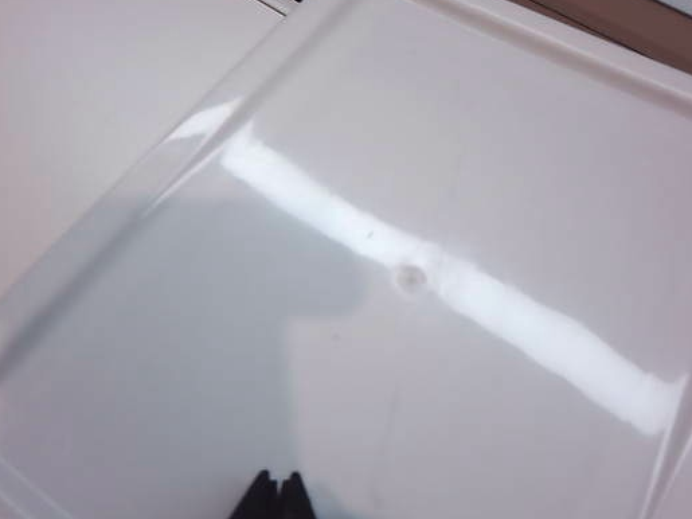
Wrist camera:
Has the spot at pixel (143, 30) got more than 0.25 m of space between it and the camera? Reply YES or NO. YES
